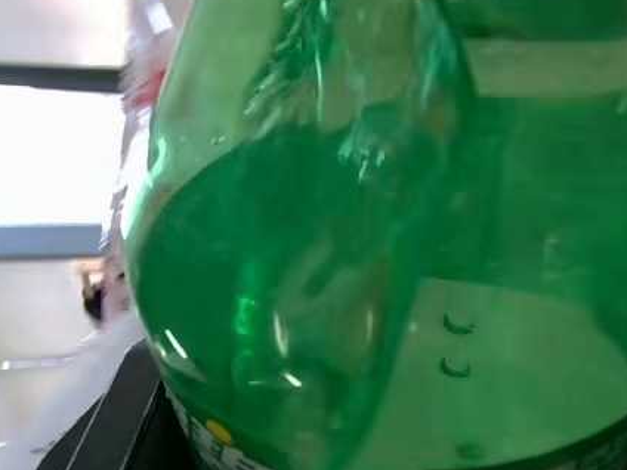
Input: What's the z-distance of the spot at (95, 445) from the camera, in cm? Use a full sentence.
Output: The spot at (95, 445) sits 6.6 cm from the camera.
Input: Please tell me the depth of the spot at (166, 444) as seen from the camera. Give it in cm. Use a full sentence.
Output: The spot at (166, 444) lies at roughly 6.9 cm from the camera.
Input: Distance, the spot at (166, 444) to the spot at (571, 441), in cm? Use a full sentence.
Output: The segment joining the spot at (166, 444) and the spot at (571, 441) has a length of 4.6 cm.
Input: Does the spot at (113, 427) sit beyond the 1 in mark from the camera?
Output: Yes.
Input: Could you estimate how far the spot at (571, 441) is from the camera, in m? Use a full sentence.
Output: Measured from the camera, the spot at (571, 441) is 0.056 m away.
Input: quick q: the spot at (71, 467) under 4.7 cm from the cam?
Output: No.
